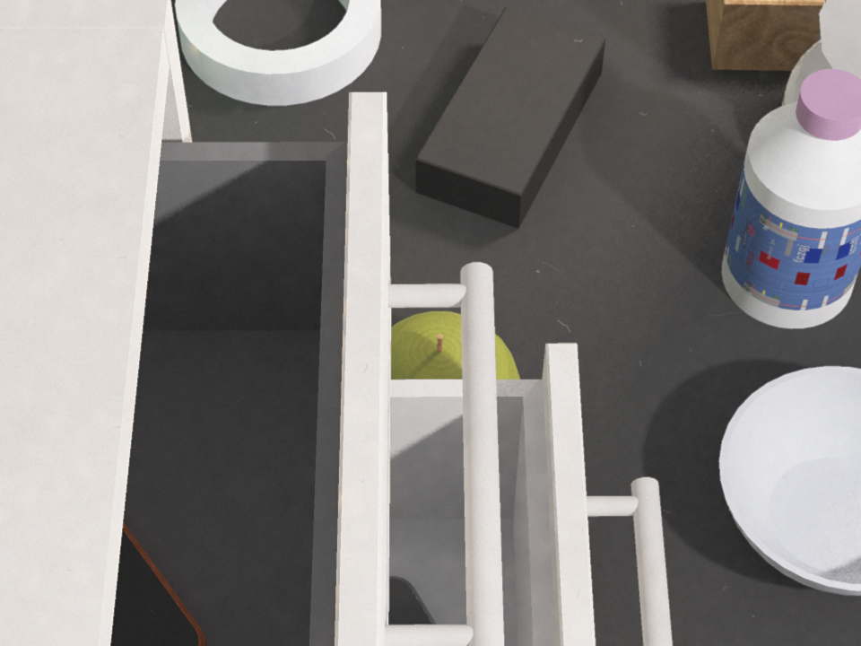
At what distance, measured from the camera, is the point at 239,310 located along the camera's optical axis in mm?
686

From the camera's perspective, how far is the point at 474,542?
57.3cm

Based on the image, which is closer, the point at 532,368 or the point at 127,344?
the point at 127,344

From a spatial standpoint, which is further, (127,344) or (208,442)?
(208,442)

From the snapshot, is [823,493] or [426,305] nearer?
[426,305]

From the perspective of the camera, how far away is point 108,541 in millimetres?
487

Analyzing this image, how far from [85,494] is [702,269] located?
483 mm

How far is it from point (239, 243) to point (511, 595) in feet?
0.73

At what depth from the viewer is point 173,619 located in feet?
2.03

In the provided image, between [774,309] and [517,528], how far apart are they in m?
0.19

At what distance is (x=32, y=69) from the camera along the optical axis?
58.2 cm

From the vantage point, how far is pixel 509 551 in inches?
31.67

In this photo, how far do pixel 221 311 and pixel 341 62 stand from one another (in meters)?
0.31

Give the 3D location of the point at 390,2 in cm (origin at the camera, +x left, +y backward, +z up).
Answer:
(2.2, -102.1, 17.4)

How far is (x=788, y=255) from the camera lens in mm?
853

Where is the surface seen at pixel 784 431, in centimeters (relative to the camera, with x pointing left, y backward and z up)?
(-15.9, -84.5, -4.9)

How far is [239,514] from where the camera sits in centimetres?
65.1
